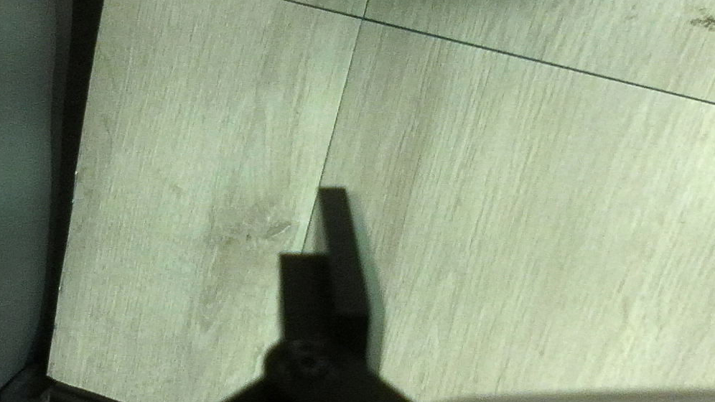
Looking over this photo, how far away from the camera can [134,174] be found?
0.486 m

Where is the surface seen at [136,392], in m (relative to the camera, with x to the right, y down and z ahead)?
(-0.154, 0.133, 0.522)

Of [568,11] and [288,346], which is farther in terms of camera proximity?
[568,11]

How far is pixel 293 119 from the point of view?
0.467 meters

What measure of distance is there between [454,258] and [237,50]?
0.592ft

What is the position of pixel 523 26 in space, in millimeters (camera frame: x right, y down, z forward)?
(90, -95, 442)

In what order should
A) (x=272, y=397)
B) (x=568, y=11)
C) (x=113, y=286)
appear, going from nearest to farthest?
1. (x=272, y=397)
2. (x=568, y=11)
3. (x=113, y=286)

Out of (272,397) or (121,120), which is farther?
(121,120)

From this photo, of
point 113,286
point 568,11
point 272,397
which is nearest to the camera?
point 272,397

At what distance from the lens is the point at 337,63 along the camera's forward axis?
0.457 m

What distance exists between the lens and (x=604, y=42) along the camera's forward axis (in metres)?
0.441

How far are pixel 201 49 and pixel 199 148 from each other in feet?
0.197

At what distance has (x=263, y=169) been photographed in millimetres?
476

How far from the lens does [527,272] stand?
47.4 cm

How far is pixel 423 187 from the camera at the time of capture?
46.9cm

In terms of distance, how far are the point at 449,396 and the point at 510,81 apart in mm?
199

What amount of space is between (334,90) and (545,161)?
0.418 ft

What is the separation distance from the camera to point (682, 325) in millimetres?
472

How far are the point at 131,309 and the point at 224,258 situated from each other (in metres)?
0.078

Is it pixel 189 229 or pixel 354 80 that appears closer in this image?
pixel 354 80

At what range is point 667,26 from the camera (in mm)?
436

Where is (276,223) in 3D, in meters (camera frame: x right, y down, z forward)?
(-0.052, 0.014, 0.483)

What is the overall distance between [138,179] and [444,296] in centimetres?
20.6
